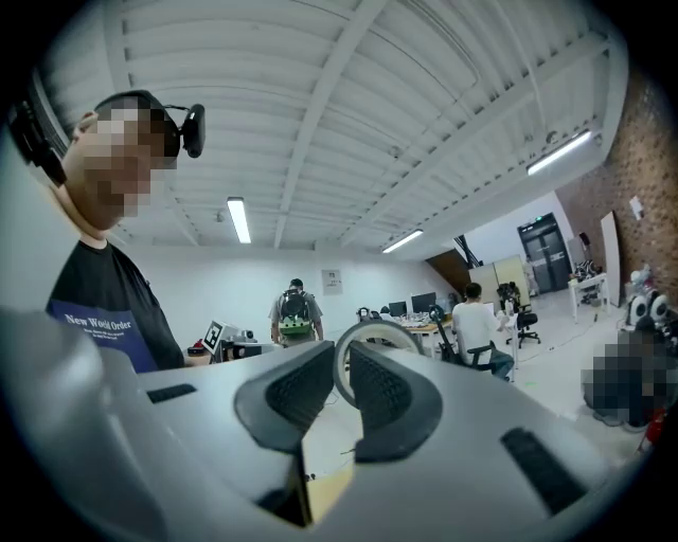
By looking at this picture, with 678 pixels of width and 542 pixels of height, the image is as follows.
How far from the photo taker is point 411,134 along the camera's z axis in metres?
1.385

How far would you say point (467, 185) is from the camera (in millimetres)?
2199

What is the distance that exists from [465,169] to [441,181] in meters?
0.430

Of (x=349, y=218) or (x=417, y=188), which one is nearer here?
(x=417, y=188)

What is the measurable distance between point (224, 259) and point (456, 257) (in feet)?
22.392

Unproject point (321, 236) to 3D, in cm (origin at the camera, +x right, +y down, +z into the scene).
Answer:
(-44.1, -73.3, 374.8)

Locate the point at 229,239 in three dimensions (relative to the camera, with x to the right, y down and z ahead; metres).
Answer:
(-2.451, -0.610, 3.101)

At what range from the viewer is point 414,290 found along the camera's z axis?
15.836ft

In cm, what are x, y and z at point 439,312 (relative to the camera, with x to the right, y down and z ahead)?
(117.6, 54.2, 168.2)

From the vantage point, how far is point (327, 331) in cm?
331.8

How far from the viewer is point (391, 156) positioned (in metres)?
1.691

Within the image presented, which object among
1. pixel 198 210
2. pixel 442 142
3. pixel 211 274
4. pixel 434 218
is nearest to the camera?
pixel 442 142

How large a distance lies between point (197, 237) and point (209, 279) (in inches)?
36.07

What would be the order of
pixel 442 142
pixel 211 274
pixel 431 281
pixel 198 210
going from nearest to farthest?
pixel 442 142
pixel 198 210
pixel 211 274
pixel 431 281

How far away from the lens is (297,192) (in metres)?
2.172

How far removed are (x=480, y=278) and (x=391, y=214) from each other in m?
4.008

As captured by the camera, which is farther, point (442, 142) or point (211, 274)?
point (211, 274)

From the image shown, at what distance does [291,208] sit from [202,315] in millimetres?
2696

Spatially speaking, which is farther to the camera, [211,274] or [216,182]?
[211,274]

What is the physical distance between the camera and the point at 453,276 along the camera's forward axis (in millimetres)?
5475

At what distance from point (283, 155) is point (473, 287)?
2.618 m

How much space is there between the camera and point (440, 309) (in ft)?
5.456

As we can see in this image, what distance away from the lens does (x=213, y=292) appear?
268.5 cm
